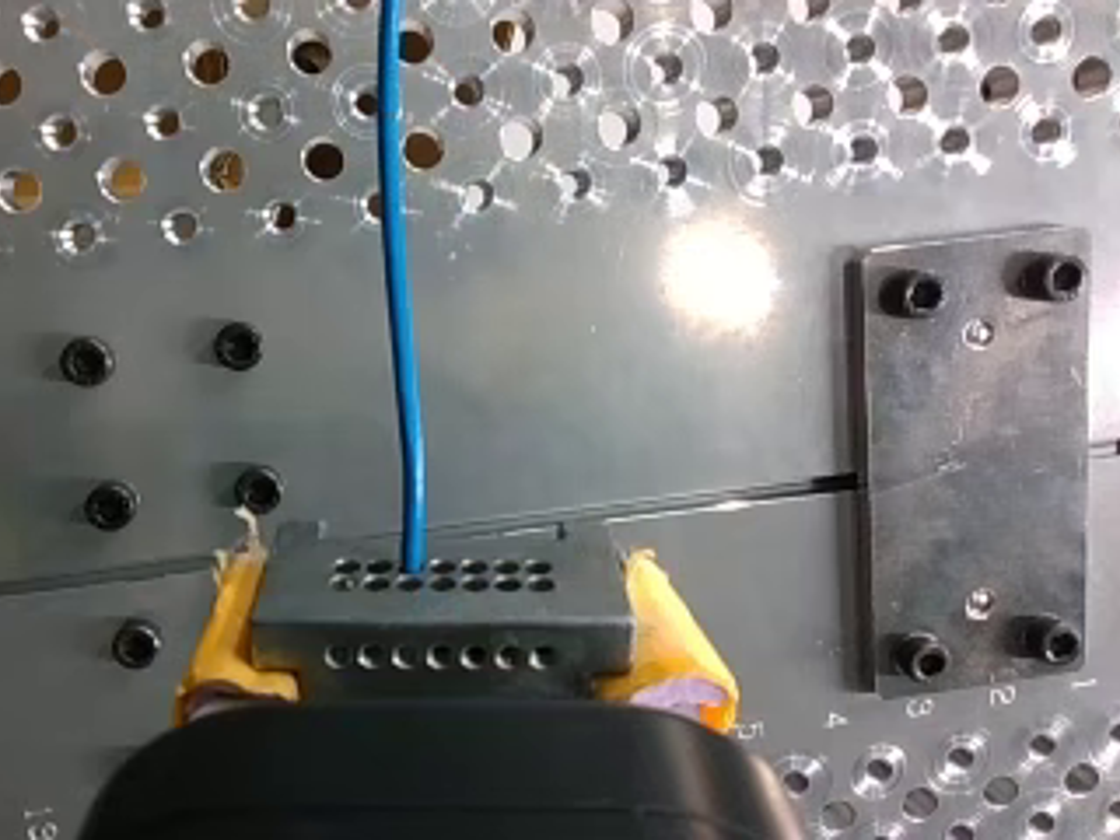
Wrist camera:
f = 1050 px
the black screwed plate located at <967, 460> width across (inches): 2.0
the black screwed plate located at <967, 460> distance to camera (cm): 22.8
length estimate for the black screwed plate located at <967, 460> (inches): 3.9
